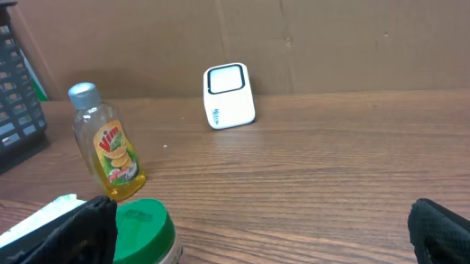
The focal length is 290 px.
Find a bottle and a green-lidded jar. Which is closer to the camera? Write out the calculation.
Bottle: pixel (107, 150), depth ~ 38.0 cm
Green-lidded jar: pixel (149, 249), depth ~ 22.6 cm
Compare the depths: 22.6 < 38.0
Answer: green-lidded jar
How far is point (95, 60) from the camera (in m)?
0.806
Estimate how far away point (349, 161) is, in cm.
40.6
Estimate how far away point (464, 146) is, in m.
0.398
